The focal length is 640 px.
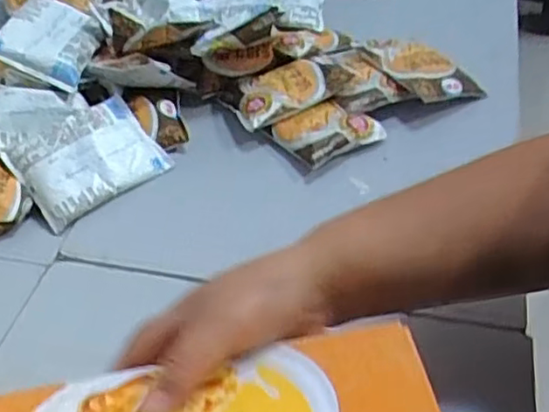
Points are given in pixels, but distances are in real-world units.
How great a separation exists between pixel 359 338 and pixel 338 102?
35.3 centimetres

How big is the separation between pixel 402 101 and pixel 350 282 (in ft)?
1.138

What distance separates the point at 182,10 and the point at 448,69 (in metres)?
0.285

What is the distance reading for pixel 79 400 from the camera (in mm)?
347

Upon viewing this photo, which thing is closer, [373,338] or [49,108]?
[373,338]

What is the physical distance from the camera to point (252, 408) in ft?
1.095

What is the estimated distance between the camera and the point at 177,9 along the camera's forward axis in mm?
651

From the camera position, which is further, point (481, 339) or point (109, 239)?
point (109, 239)

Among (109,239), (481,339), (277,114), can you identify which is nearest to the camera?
(481,339)

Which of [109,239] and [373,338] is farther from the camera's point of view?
[109,239]

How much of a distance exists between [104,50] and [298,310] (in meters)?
0.431

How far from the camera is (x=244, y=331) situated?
0.350 metres

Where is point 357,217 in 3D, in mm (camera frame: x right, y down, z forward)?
(52, 7, 400)

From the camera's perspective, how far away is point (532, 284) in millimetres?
414

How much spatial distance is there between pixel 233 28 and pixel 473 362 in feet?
1.283

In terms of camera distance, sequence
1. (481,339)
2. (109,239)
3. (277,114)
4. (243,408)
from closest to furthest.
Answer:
(243,408), (481,339), (109,239), (277,114)

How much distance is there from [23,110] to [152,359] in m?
0.363

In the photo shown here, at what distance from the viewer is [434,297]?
404 mm

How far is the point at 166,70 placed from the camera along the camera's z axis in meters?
0.670

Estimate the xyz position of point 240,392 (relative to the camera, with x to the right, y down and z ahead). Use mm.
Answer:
(-18, 100, 344)

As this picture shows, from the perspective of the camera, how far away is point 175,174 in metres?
0.635

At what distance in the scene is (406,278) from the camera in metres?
0.391

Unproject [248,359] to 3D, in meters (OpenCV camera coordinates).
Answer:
(-0.014, 0.086, 0.357)
